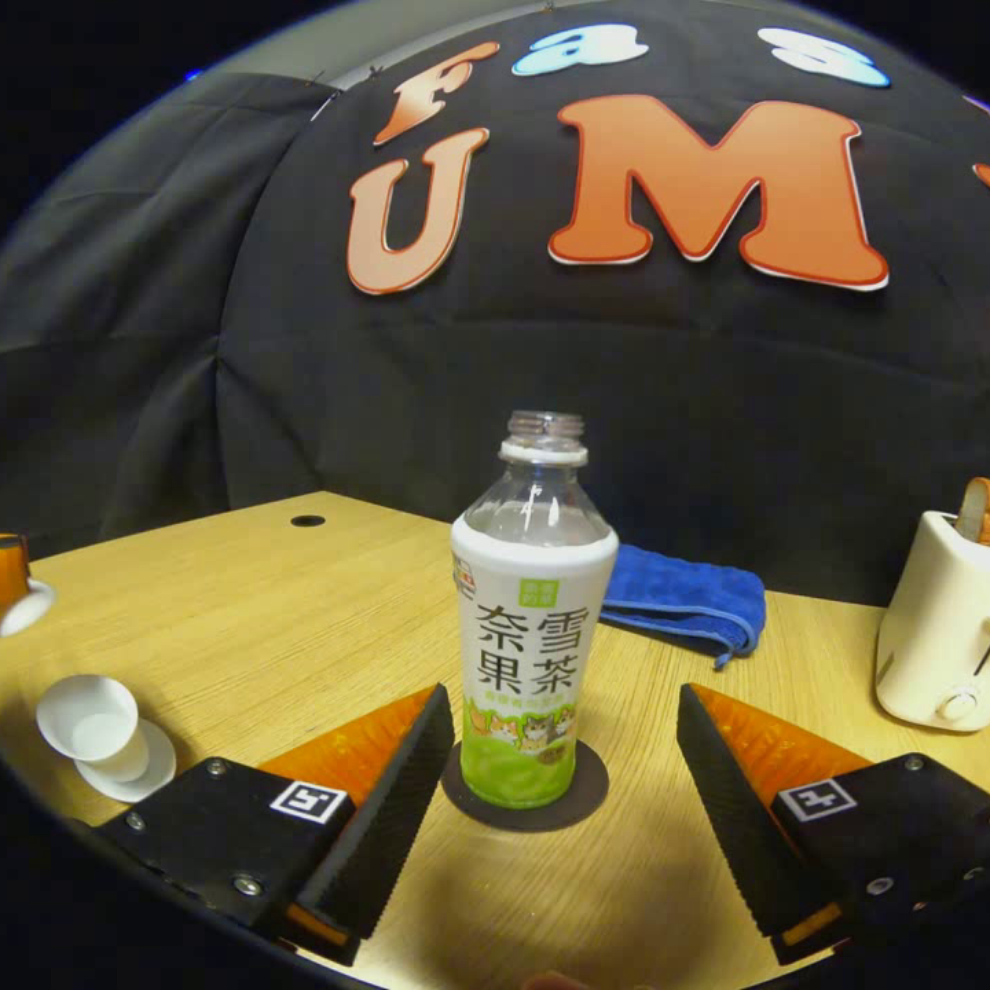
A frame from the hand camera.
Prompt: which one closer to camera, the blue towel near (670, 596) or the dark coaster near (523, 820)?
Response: dark coaster

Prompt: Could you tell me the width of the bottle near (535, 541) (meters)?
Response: 0.040

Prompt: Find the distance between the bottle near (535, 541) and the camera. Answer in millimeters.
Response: 112

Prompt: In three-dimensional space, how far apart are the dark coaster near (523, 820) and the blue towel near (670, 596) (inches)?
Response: 7.9

